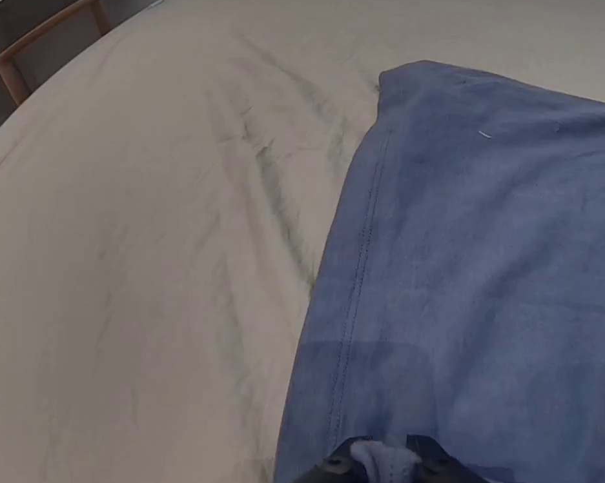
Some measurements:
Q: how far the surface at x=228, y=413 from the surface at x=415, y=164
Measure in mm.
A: 148 millimetres.
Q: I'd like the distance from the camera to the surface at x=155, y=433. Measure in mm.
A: 132 millimetres.
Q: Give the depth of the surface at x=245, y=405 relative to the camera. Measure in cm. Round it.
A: 13 centimetres.
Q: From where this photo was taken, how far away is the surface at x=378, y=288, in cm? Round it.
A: 14 centimetres.
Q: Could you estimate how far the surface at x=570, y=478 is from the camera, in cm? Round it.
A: 8 centimetres.
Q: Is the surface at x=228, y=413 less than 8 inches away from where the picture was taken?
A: Yes.
